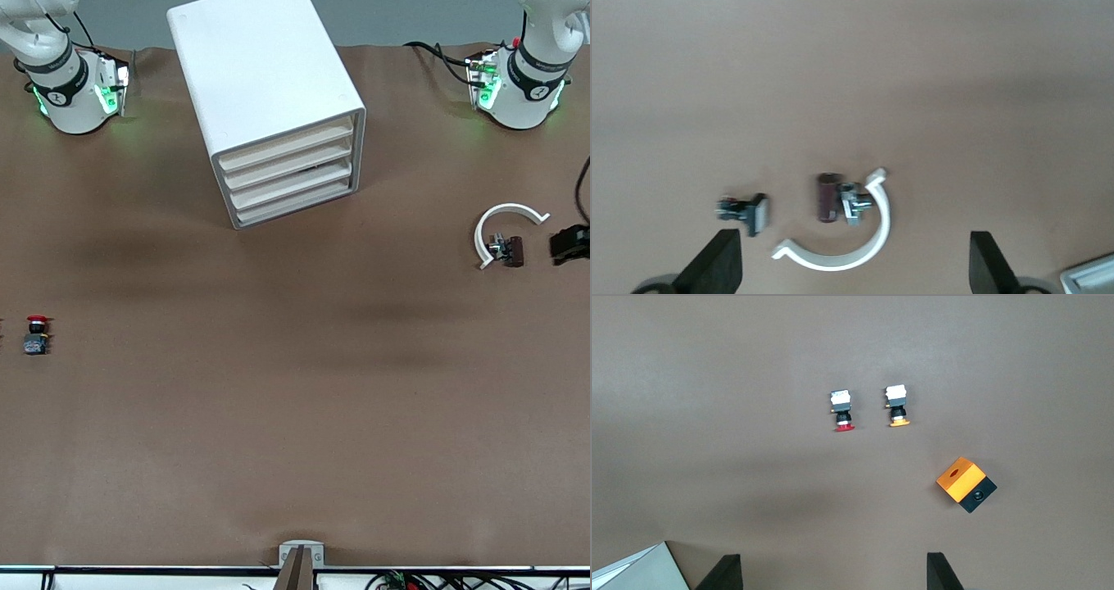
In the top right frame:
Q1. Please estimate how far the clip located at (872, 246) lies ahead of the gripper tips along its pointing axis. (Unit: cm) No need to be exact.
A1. Counting only the direction the gripper points, the clip located at (872, 246) is ahead of the jaw tips by 37 cm.

